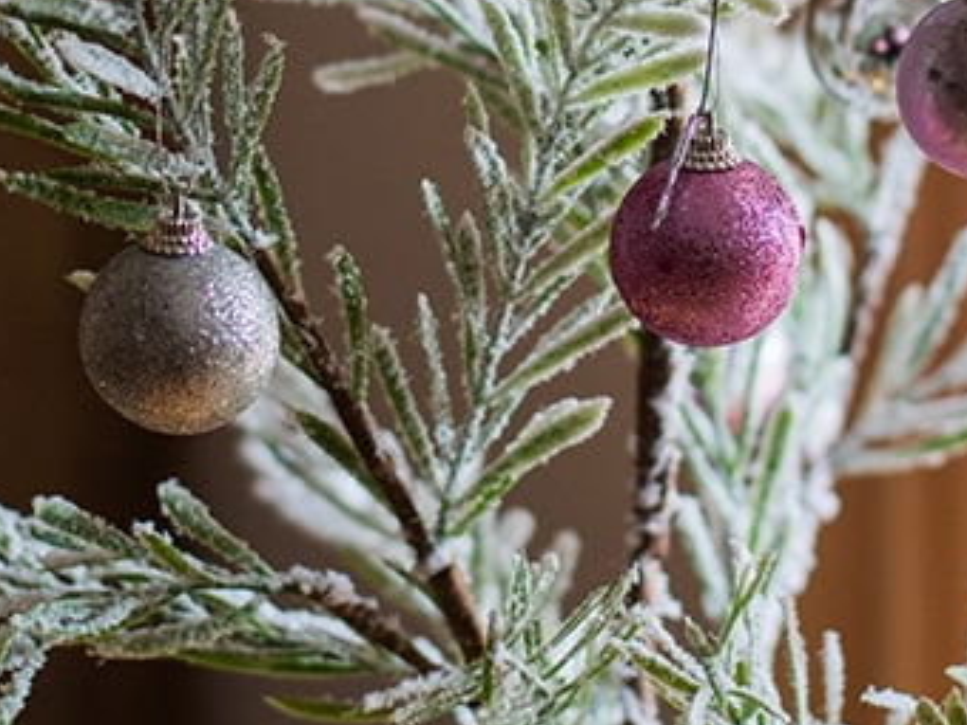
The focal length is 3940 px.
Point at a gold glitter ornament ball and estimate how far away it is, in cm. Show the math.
Location: (180, 331)
Endpoints: (169, 211), (189, 433)
Size in the image = √((189 - 169)² + (433 - 211)²) = 223 px
Physical size ≈ 3.5 cm
Distance = focal length · physical size / size in the image = 3940 · 3.5 / 223 = 61.8 cm
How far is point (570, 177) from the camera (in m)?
0.637
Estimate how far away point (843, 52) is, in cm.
74.7
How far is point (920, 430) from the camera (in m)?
0.799
